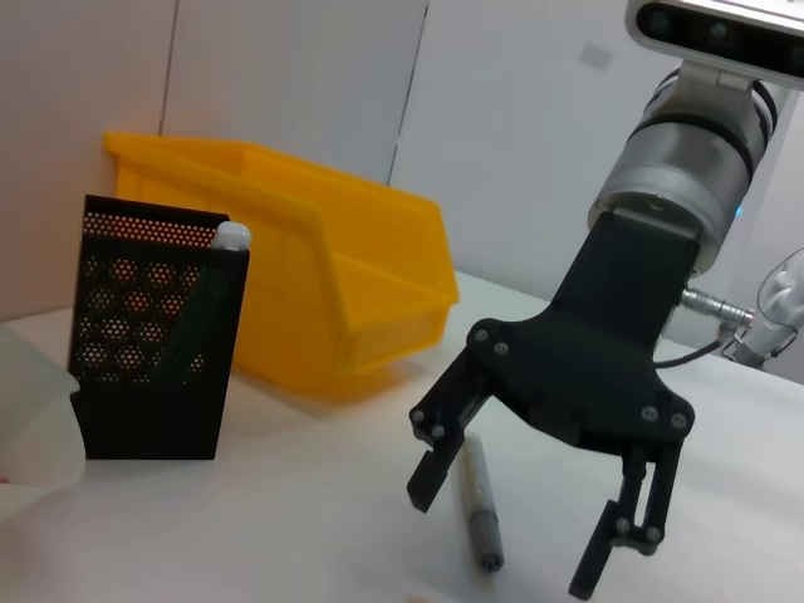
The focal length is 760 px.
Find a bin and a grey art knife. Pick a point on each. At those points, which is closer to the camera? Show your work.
Bin: at (315, 278), depth ≈ 44.0 cm
Grey art knife: at (478, 506), depth ≈ 37.2 cm
Comparison: 37.2 < 44.0
Closer to the camera: grey art knife
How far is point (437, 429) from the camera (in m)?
0.303
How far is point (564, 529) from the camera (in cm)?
39.6
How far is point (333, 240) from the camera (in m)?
0.585
